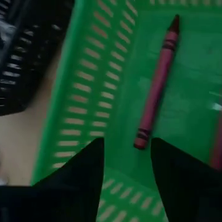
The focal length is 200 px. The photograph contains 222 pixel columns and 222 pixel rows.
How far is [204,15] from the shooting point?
12.7cm

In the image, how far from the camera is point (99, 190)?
0.087 meters

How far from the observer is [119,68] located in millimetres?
146

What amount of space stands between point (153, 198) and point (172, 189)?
6.0 cm

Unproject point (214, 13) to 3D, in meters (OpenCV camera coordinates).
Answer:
(0.065, -0.061, 0.123)

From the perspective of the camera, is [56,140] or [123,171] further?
[123,171]

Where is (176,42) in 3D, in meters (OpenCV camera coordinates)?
(0.043, -0.045, 0.132)

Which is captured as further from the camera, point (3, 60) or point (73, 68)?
point (3, 60)

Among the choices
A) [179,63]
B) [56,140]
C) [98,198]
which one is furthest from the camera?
[179,63]

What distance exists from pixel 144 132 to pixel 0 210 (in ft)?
0.353

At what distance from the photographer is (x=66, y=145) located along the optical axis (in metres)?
0.117

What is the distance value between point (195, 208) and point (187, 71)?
9.2cm

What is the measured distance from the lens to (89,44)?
0.120 m

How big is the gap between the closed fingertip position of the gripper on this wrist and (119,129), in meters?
0.040

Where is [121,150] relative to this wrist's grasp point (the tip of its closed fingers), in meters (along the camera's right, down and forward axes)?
(-0.003, 0.009, 0.038)

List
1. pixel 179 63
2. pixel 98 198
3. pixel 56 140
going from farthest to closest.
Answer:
pixel 179 63 > pixel 56 140 > pixel 98 198

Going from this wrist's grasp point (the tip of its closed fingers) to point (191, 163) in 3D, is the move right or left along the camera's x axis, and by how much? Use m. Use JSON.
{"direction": "right", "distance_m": 0.020}

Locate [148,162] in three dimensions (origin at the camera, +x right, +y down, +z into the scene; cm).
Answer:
(2.6, 3.5, 13.7)

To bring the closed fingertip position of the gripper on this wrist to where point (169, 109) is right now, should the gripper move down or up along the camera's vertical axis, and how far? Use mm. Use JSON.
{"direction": "up", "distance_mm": 21}

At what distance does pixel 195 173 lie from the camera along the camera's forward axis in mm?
66

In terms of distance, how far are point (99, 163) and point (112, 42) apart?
0.086 metres

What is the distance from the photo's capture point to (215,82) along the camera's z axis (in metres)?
0.124

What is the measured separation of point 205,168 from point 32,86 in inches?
6.28

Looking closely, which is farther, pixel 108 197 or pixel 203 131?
pixel 108 197

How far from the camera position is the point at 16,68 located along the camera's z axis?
15.4 centimetres

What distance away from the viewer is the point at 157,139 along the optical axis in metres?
0.102

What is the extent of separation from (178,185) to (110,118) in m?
0.079
